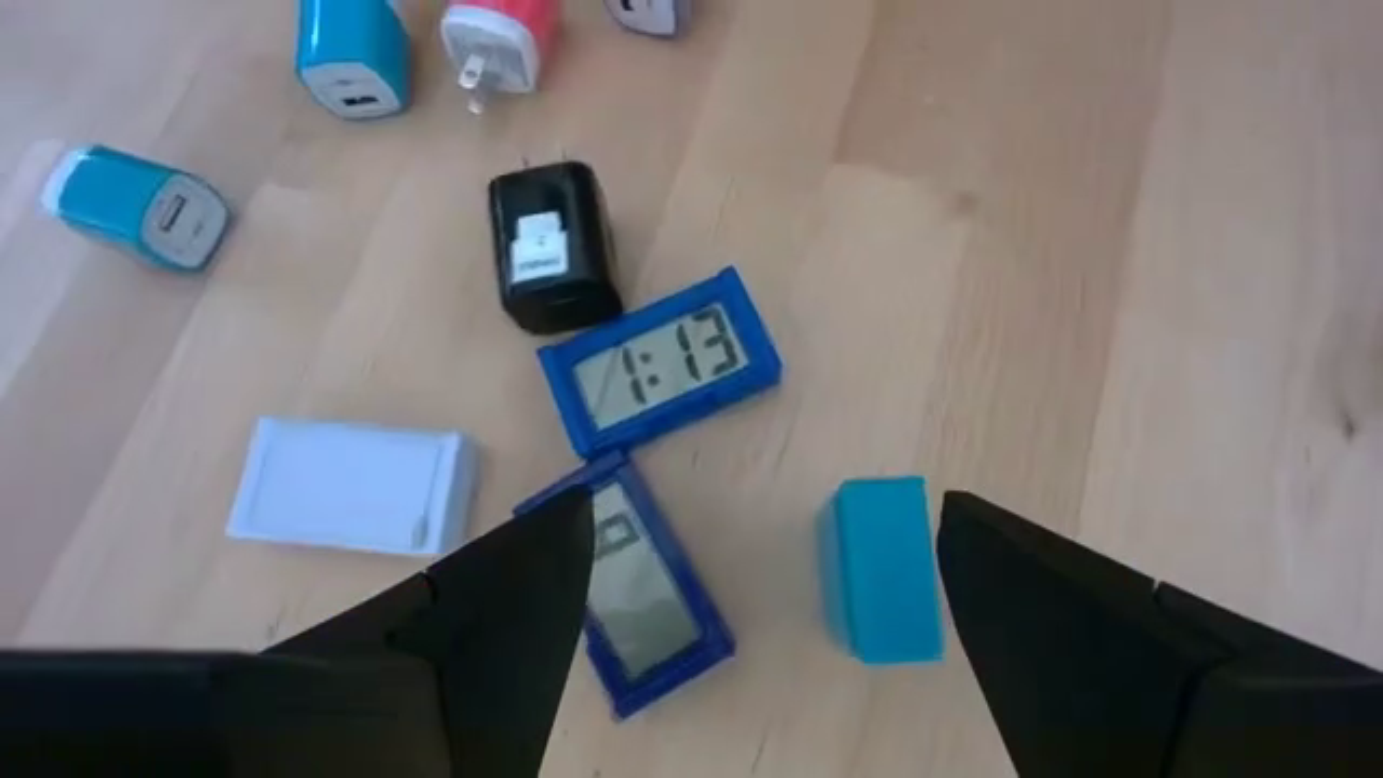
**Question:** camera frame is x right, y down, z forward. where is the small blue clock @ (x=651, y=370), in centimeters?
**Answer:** (-1.3, -0.7, 19.8)

